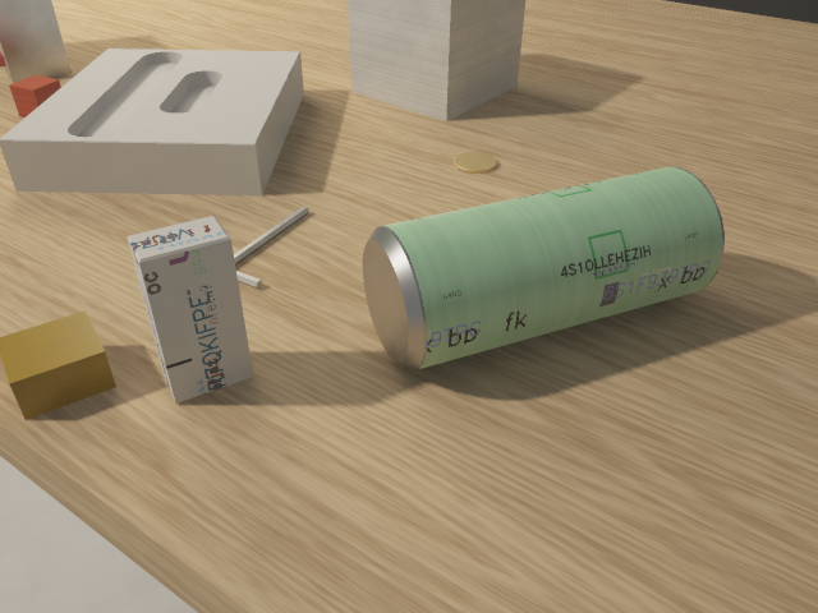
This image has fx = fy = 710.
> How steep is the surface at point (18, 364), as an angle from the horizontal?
about 0 degrees
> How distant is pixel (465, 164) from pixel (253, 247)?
about 14 centimeters
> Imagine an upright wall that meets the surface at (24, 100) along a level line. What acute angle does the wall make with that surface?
about 0 degrees
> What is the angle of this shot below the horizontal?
about 37 degrees
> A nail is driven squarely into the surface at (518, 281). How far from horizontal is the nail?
about 29 degrees
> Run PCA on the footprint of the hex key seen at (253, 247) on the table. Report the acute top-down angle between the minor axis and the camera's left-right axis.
about 30 degrees
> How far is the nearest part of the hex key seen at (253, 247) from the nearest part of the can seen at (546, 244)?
about 6 centimeters
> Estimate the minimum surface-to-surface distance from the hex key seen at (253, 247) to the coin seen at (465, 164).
about 9 centimeters
